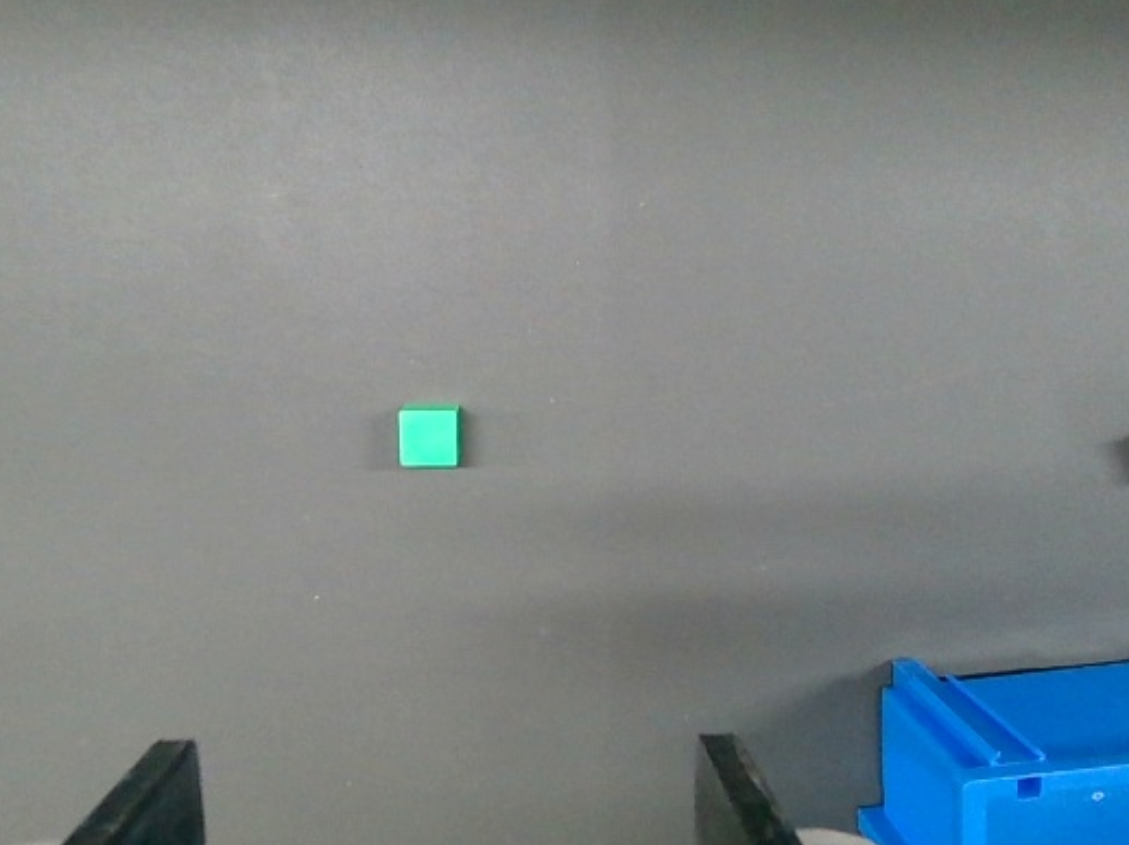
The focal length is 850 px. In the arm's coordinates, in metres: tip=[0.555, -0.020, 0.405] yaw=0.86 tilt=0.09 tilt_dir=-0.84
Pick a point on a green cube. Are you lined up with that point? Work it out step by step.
Green cube: at (426, 426)
Where the gripper would land: (496, 461)
Offset right in the image ≈ -0.043 m
Offset up in the image ≈ 0.028 m
Image right, in the arm's axes = (cos(yaw), sin(yaw)) = (cos(0.86), sin(0.86)) = (0.652, 0.758)
Image up, in the arm's axes = (-sin(yaw), cos(yaw)) = (-0.758, 0.652)
Move = offset right × image right + offset up × image up = -0.043 × (0.652, 0.758) + 0.028 × (-0.758, 0.652) = (-0.049, -0.014) m
New position = tip + move = (0.555, -0.020) + (-0.049, -0.014) = (0.506, -0.034) m
Distance to move = √((-0.049)² + (-0.014)²) = 0.051 m
Lined up (within 0.02 m)? 0.051 ≥ 0.02, so no
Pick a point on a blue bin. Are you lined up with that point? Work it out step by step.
Blue bin: at (1053, 776)
Where the gripper would land: (496, 461)
Offset right in the image ≈ 0.298 m
Offset up in the image ≈ -0.151 m
Image right, in the arm's axes = (cos(yaw), sin(yaw)) = (cos(0.86), sin(0.86)) = (0.652, 0.758)
Image up, in the arm's axes = (-sin(yaw), cos(yaw)) = (-0.758, 0.652)
Move = offset right × image right + offset up × image up = 0.298 × (0.652, 0.758) + (-0.151) × (-0.758, 0.652) = (0.309, 0.127) m
New position = tip + move = (0.555, -0.020) + (0.309, 0.127) = (0.864, 0.107) m
Distance to move = √(0.309² + 0.127²) = 0.334 m
Lined up (within 0.02 m)? 0.334 ≥ 0.02, so no
